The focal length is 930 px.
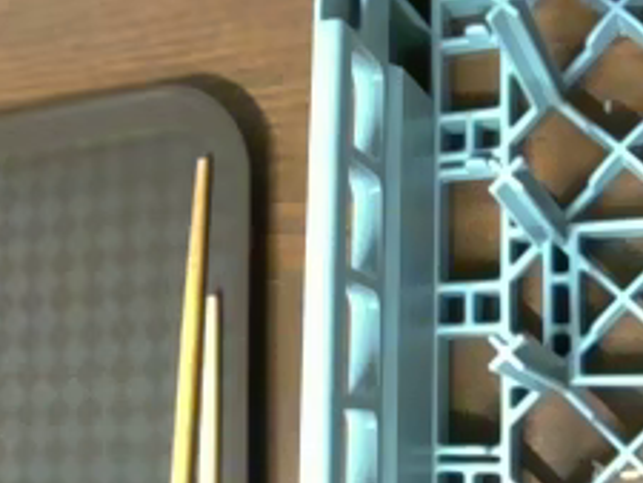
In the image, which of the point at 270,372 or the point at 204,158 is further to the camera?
the point at 204,158

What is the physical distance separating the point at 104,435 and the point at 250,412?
73 millimetres

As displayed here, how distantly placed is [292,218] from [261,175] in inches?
1.02

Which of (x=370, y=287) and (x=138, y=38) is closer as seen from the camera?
(x=370, y=287)

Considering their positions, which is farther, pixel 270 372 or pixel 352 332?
pixel 270 372

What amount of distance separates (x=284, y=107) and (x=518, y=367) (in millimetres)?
186

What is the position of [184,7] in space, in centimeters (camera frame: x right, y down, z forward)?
(-6.3, -10.8, 44.7)

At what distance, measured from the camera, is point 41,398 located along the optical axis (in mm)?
428

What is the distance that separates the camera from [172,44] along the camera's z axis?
1.463 feet

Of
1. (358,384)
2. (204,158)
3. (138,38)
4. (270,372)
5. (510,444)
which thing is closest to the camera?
(358,384)

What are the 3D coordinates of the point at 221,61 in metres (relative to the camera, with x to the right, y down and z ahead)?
(-0.044, -0.081, 0.432)

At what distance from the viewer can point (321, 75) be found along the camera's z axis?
0.956ft

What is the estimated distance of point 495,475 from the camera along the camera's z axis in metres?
0.33

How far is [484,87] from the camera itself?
367mm

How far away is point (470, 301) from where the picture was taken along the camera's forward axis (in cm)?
34.2

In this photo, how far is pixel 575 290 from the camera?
32.6 cm

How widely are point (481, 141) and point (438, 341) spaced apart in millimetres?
79

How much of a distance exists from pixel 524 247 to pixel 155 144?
0.18 m

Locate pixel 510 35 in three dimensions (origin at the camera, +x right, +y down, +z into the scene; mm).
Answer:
(59, -63, 292)

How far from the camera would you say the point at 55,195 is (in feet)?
1.48

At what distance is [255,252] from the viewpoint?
0.40m

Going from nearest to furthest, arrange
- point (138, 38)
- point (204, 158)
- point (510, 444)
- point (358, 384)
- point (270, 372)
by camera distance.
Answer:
1. point (358, 384)
2. point (510, 444)
3. point (270, 372)
4. point (204, 158)
5. point (138, 38)

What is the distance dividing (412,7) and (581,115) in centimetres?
7.8
